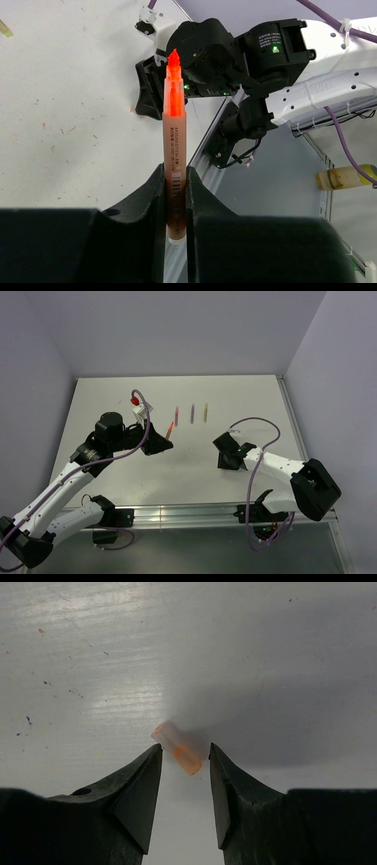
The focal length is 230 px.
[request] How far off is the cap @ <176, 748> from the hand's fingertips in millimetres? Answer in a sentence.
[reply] The cap @ <176, 748> sits 13 millimeters from the gripper's fingertips.
